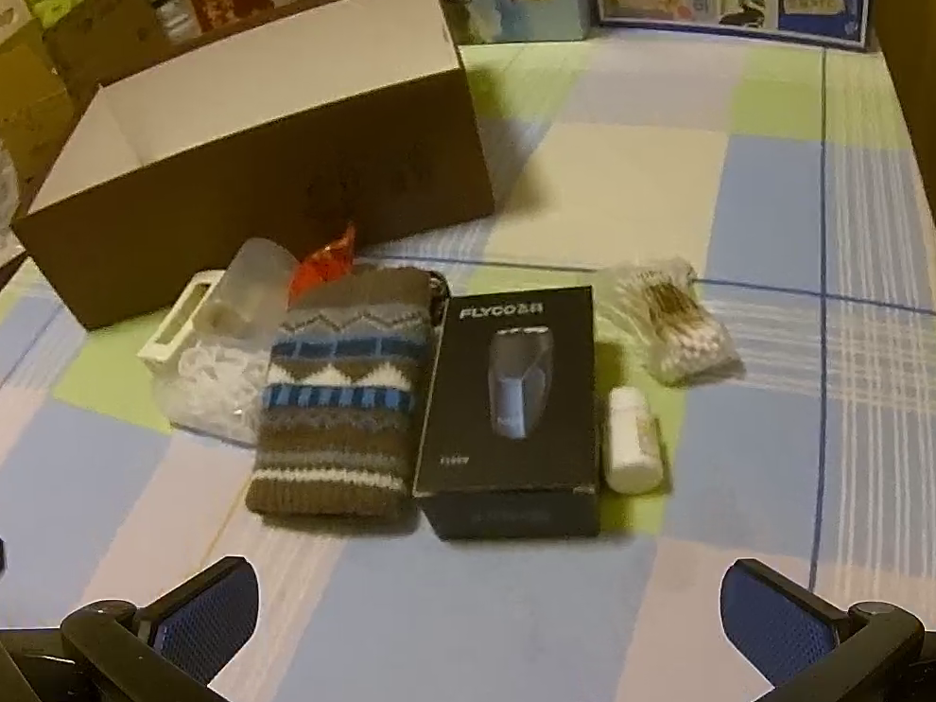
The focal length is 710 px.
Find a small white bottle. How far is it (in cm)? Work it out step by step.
Location: (635, 467)
Edge pixels: (634, 387), (634, 494)
Size in pixels = 494 - 387 = 107 px
Physical size: about 5.2 cm
Depth = focal length * physical size / size in pixels = 710 * 5.2 / 107 = 34.5 cm
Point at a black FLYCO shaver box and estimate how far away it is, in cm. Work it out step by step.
Location: (510, 464)
Edge pixels: (426, 415), (596, 411)
Size in pixels = sqrt((596 - 426)^2 + (415 - 411)^2) = 170 px
Physical size: about 7.8 cm
Depth = focal length * physical size / size in pixels = 710 * 7.8 / 170 = 32.6 cm
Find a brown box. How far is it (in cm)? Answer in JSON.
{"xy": [304, 121], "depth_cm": 40.5}
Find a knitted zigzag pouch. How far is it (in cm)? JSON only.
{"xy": [337, 447], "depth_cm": 34.3}
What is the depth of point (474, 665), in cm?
29.1
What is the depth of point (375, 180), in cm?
44.8
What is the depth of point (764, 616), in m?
0.109
